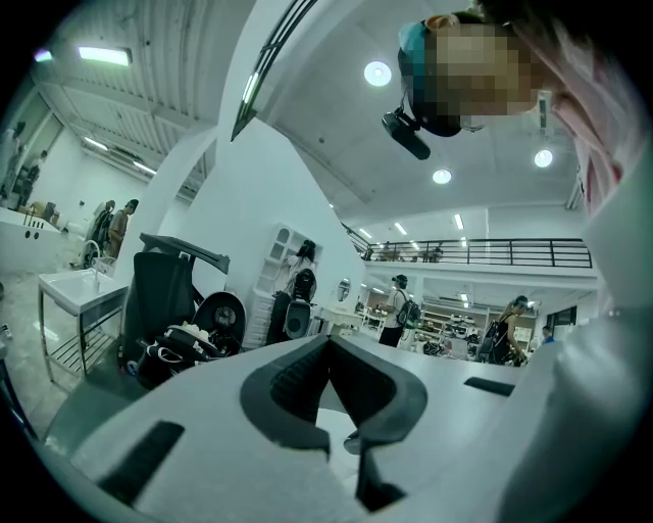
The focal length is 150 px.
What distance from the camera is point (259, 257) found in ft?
7.548

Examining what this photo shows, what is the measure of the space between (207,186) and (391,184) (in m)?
5.861

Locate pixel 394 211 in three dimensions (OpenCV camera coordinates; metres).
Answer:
(3.095, -2.150, 6.419)

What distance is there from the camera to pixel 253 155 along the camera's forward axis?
2194mm

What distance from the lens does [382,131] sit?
3661 millimetres

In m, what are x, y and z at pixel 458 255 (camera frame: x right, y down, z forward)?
(4.133, -0.114, 3.897)

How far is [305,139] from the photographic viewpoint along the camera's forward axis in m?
4.762

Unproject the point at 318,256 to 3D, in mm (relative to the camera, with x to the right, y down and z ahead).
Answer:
(-130, -51, 2910)

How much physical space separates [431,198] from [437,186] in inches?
24.09

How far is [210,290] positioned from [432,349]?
14.854 ft

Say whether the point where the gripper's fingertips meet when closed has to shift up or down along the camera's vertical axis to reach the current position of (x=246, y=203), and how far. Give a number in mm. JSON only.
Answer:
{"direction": "up", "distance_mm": 928}

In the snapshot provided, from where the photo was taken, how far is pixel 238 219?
6.920ft

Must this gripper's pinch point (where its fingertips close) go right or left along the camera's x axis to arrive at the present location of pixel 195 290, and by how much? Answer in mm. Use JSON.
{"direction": "left", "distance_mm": 870}

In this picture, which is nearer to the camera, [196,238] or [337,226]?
[196,238]

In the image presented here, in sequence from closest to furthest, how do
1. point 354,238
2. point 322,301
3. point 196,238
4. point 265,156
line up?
point 196,238, point 265,156, point 322,301, point 354,238

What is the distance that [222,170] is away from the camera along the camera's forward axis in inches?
76.21

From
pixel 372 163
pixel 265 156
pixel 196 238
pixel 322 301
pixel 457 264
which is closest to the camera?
pixel 196 238

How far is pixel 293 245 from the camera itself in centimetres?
251.9

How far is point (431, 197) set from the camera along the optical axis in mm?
4949

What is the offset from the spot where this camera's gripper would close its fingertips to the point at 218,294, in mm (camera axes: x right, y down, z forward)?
(-644, 156, 686)

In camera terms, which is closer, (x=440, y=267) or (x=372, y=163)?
(x=440, y=267)

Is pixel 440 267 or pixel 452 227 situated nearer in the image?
pixel 440 267

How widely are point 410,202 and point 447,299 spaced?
4116mm

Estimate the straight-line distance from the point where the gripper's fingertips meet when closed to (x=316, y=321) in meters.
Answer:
2.727

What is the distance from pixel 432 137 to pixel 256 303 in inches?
224.73

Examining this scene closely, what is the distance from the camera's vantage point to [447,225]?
5.506 m

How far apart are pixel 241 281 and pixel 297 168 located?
230.2cm
